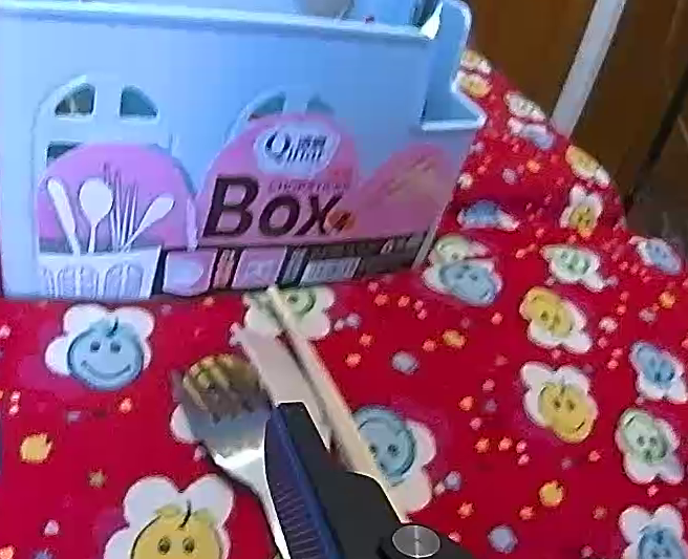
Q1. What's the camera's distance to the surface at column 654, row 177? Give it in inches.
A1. Estimated at 27 inches.

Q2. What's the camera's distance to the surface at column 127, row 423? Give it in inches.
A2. Estimated at 7 inches.

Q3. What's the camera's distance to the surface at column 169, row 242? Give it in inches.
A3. Estimated at 9 inches.

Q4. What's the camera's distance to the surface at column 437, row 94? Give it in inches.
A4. Estimated at 11 inches.

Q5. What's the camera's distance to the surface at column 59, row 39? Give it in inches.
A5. Estimated at 6 inches.

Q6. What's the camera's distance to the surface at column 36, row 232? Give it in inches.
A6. Estimated at 8 inches.

